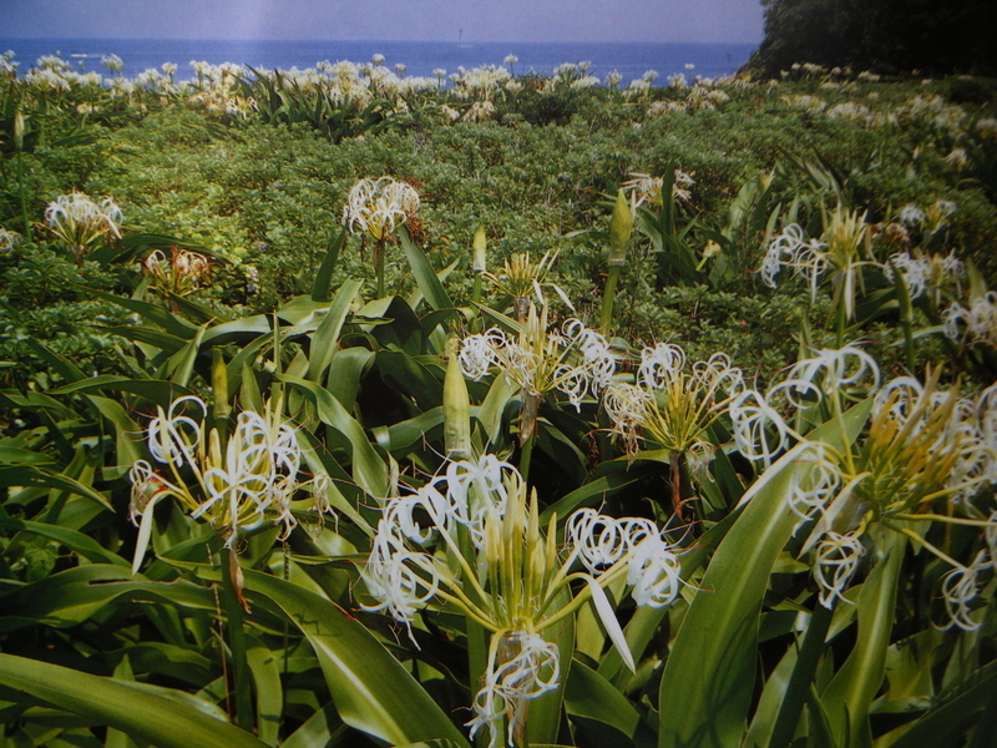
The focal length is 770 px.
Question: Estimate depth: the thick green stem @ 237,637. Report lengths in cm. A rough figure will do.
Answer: 71 centimeters.

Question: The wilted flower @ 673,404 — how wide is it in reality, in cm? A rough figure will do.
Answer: 16 centimeters.

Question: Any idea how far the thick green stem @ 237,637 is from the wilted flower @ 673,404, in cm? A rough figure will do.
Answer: 52 centimeters.

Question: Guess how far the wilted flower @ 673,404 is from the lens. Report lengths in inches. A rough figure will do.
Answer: 35 inches.

